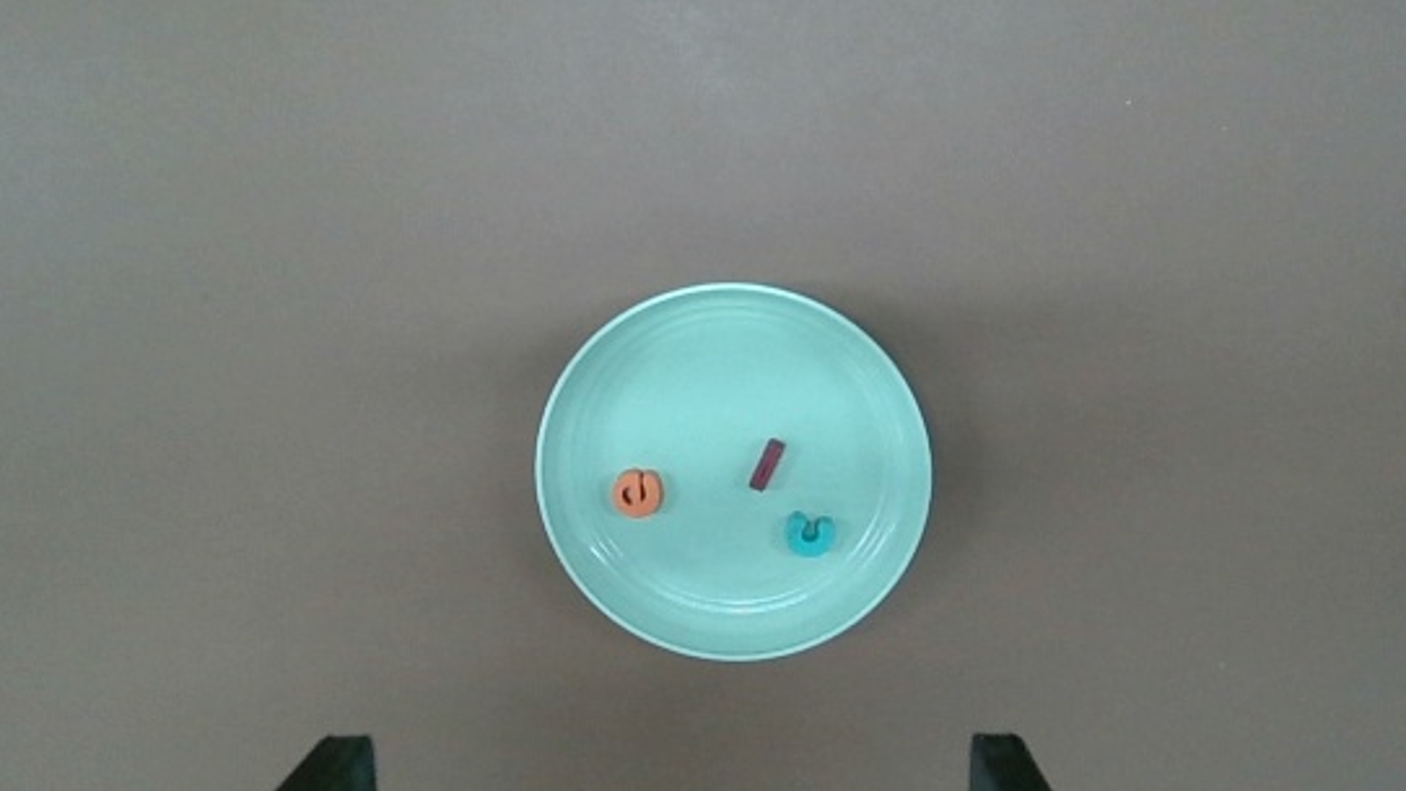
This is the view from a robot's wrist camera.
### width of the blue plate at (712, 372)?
~19.6 centimetres

